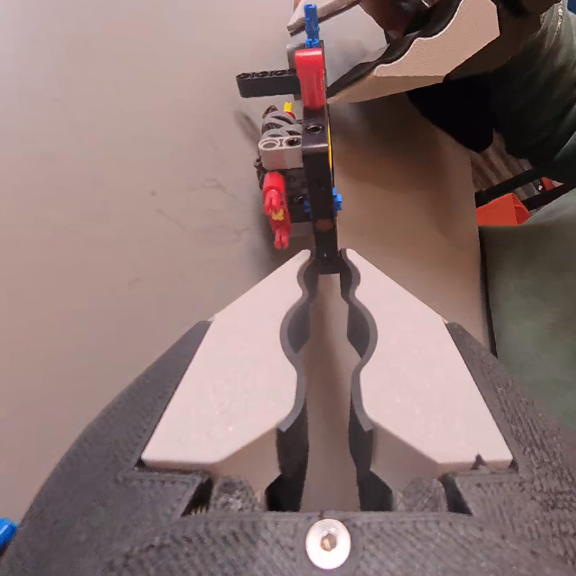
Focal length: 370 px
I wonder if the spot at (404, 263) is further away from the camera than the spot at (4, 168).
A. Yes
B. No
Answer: A
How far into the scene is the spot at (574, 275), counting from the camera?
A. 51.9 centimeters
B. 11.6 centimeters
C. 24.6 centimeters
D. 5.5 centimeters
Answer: C
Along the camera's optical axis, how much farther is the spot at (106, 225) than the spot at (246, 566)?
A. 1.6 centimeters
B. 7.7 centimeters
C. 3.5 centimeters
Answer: B
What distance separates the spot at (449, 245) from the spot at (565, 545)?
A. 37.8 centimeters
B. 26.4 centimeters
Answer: B
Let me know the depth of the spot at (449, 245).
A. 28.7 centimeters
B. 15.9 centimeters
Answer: A
